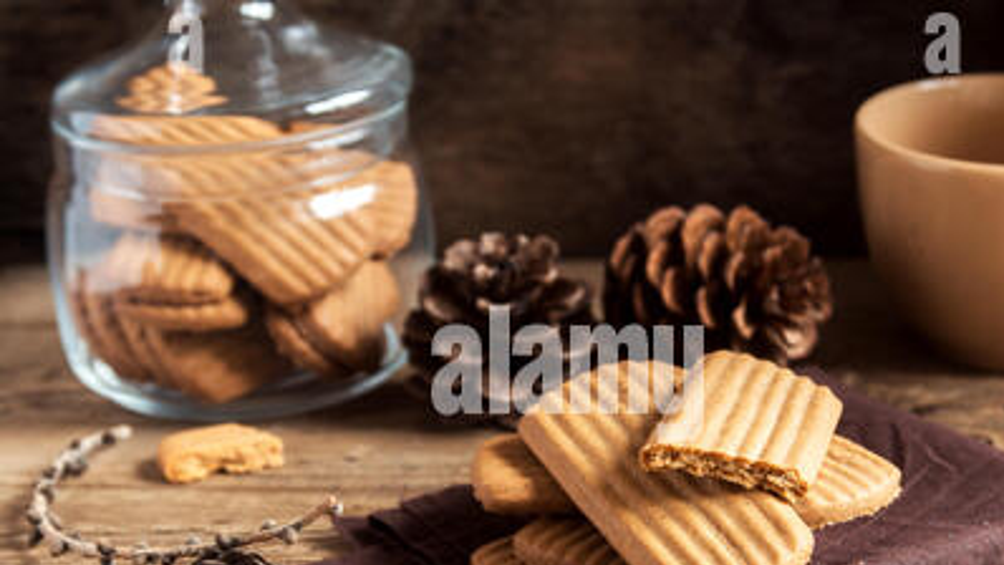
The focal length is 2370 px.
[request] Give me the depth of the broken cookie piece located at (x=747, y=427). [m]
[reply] I'd say 0.546 m.
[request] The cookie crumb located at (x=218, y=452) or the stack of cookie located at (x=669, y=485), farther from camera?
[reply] The cookie crumb, I'd say.
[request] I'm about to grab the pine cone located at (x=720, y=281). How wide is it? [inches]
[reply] 1.6 in
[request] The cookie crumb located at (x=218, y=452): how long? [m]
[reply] 0.032 m, roughly.
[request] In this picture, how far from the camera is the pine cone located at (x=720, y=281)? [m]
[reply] Roughly 0.666 m from the viewpoint.
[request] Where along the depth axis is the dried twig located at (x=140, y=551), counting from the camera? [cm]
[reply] Its depth is about 57.1 cm.
